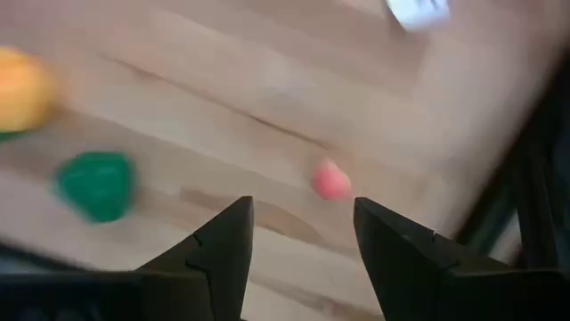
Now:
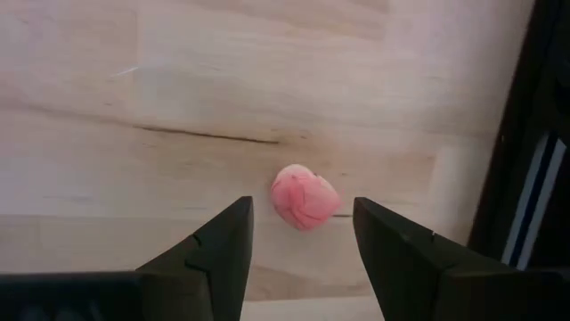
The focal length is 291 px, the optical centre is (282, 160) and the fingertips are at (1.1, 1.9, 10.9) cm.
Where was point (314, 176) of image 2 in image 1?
[338, 168]
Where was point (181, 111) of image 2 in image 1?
[275, 113]
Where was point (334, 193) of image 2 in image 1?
[348, 182]
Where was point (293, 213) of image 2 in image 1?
[320, 186]
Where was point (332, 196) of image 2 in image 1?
[347, 183]
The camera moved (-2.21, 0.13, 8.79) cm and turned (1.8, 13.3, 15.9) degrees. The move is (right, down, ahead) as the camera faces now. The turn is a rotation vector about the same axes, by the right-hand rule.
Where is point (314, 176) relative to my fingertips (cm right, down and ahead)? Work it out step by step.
Same point in image 1: (338, 168)
Lens distortion: small
Corrected for the turn = (338, 168) rotated by (-1.8, -13.3, -15.9) degrees = (272, 171)
Disparity in x = 272 - 314 = -42 px
Pixels from centre = 272 - 282 = -10 px
Depth = (focal length · move right - pixels from centre · move ahead) / disparity = (291 · (-2.21) - (-10) · 8.79) / (-42) = (-643.11 - (-87.9)) / (-42) = -555.21 / (-42) = 13.2 cm
Right of the camera = (x - centre x) · depth / focal length = (314 - 282) · 13.2 / 291 = 1.5 cm
Down from the camera = (y - centre y) · depth / focal length = (176 - 160) · 13.2 / 291 = 0.7 cm
Offset = (right, down, depth) - fingertips = (1.5, 0.7, 13.2) - (1.1, 1.9, 10.9) = (0.4, -1.2, 2.3) cm
If I closed now, would that point be between the fingertips? no
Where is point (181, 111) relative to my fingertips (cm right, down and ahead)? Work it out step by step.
Same point in image 1: (275, 113)
Lens distortion: small
Corrected for the turn = (275, 113) rotated by (-1.8, -13.3, -15.9) degrees = (195, 134)
Disparity in y = 134 - 111 = 23 px
Pixels from centre = 134 - 160 = -26 px
Depth = (focal length · move down - pixels from centre · move ahead) / disparity = (291 · 0.13 - (-26) · 8.79) / 23 = (37.83 - (-228.54)) / 23 = 266.37 / 23 = 11.6 cm
Right of the camera = (x - centre x) · depth / focal length = (181 - 282) · 11.6 / 291 = -4.0 cm
Down from the camera = (y - centre y) · depth / focal length = (111 - 160) · 11.6 / 291 = -2.0 cm
Offset = (right, down, depth) - fingertips = (-4.0, -2.0, 11.6) - (1.1, 1.9, 10.9) = (-5.1, -3.9, 0.7) cm
If I closed now, would that point be between the fingertips? no
